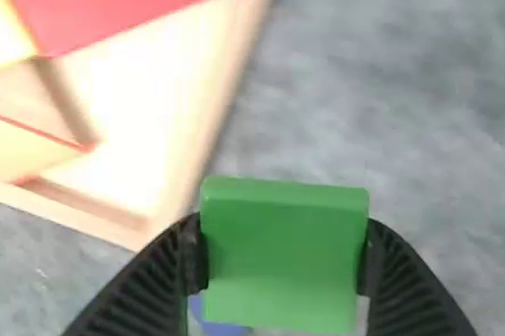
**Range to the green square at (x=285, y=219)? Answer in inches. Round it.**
approx. 5in

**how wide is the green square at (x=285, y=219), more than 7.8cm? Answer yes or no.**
no

